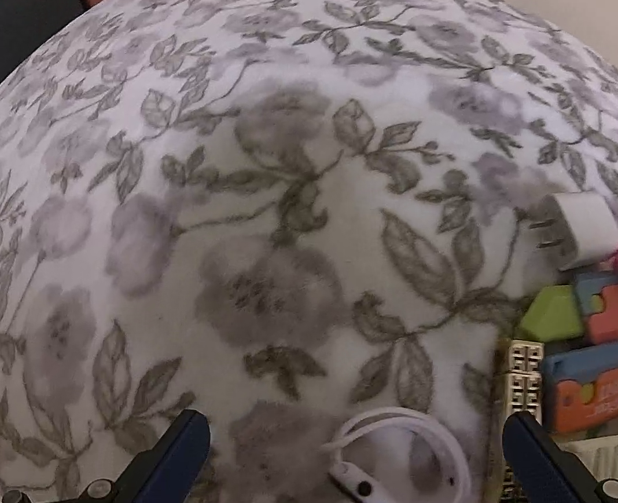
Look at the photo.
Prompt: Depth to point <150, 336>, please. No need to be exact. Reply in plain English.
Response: I'd estimate 0.16m.

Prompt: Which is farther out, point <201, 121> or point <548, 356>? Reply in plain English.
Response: It's point <201, 121>.

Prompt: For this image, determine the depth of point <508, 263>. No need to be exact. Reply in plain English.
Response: About 0.17m.

